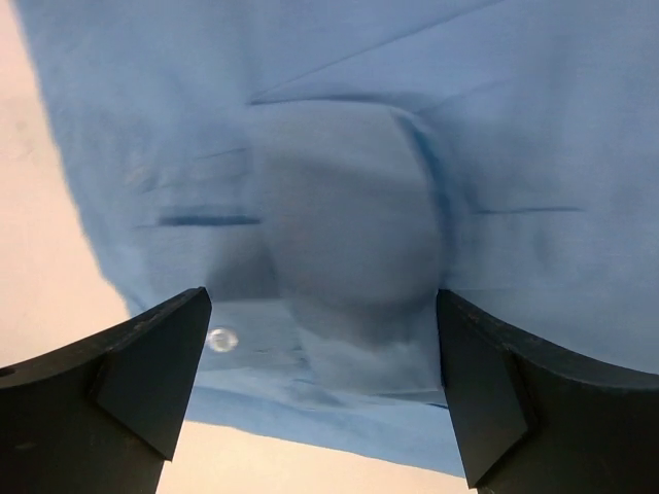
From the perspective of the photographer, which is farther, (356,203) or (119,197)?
(119,197)

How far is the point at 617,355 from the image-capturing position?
130 millimetres

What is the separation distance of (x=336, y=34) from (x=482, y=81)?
0.043m

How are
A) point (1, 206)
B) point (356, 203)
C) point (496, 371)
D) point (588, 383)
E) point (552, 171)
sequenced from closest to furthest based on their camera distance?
point (588, 383)
point (496, 371)
point (552, 171)
point (356, 203)
point (1, 206)

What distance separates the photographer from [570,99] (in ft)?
0.345

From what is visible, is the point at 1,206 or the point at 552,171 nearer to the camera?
the point at 552,171

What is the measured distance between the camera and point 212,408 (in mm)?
216

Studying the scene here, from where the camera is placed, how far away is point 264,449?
0.227 meters

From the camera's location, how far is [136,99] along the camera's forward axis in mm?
142

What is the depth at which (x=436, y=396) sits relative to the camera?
0.539 feet

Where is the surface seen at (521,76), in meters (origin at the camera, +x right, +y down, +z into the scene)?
(0.050, -0.047, 0.106)

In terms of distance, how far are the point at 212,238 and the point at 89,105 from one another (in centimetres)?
6.7

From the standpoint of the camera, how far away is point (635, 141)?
0.343 feet

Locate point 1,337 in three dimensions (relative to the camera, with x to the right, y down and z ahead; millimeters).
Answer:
(-212, 54, 256)

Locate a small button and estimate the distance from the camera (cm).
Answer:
(221,338), 18.2 cm

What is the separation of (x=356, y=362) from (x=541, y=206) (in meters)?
0.091

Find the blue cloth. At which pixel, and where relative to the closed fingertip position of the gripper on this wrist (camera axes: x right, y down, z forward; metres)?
(341, 206), offset (0.009, -0.032, -0.012)

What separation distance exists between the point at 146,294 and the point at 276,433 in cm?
9.9

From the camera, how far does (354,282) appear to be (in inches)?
5.87
